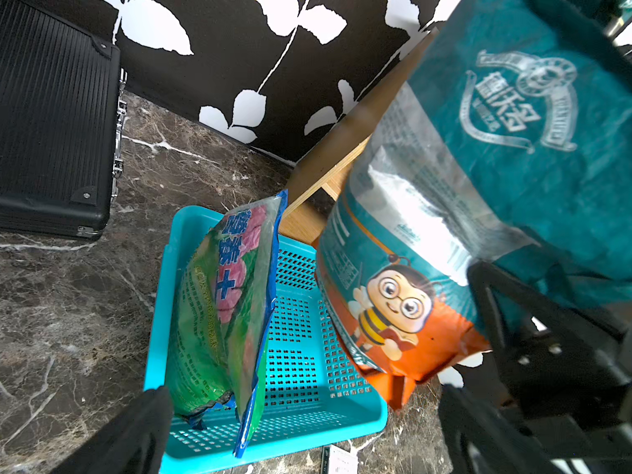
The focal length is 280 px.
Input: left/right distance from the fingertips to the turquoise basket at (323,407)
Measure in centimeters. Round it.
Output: right by 3 cm
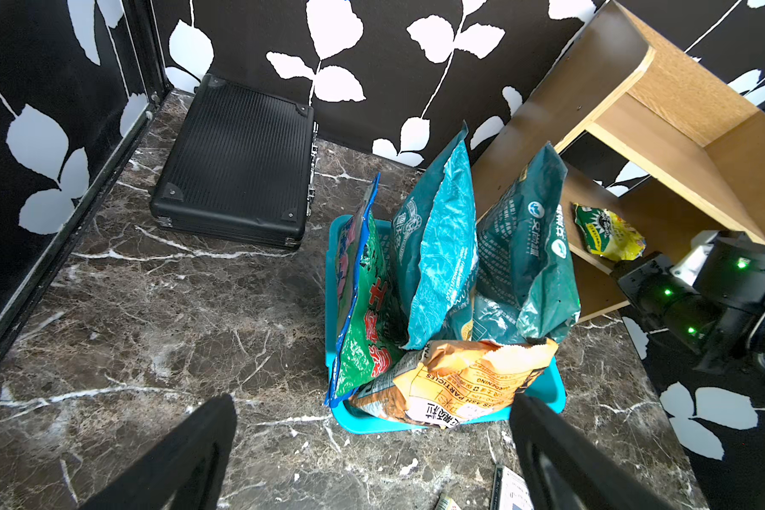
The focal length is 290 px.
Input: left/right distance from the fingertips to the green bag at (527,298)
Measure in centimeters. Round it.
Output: right by 14 cm
